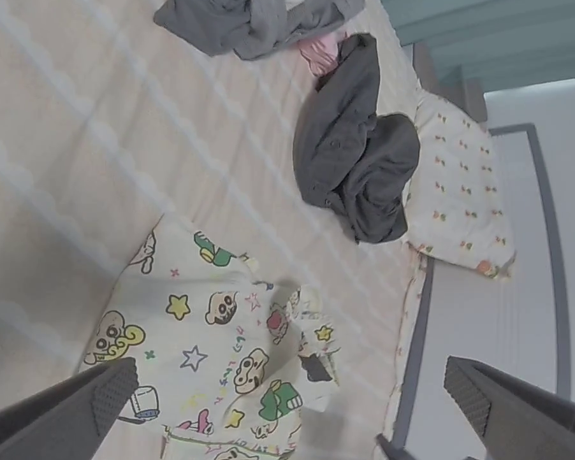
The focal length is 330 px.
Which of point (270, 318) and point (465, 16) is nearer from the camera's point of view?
point (270, 318)

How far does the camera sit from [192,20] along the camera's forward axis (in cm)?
29.5

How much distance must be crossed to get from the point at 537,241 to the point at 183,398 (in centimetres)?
113.2

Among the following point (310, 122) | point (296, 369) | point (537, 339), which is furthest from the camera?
point (537, 339)

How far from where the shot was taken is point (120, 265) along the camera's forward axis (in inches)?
10.55

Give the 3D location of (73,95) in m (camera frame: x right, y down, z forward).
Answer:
(-0.177, -0.108, 0.231)

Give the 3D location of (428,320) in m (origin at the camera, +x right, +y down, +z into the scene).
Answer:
(0.446, 0.294, 0.995)

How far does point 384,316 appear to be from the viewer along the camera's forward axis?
2.473 ft

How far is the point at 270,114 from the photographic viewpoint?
446mm

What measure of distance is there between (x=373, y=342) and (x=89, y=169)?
0.639 meters

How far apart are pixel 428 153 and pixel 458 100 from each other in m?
0.581

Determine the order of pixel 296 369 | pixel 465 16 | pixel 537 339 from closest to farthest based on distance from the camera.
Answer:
pixel 296 369
pixel 537 339
pixel 465 16

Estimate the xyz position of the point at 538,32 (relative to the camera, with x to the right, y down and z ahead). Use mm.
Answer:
(1136, -865, 1100)

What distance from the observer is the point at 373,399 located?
2.289ft

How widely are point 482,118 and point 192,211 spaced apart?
4.750ft

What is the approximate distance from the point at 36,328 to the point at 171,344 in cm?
10.5

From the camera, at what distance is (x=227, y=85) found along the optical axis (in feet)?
1.235

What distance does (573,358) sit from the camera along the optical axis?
69.9 cm

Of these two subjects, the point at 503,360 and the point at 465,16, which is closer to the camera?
the point at 503,360

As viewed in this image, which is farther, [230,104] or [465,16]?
[465,16]

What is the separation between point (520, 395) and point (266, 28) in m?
0.402

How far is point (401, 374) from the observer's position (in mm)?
829

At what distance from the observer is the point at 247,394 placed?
325 millimetres
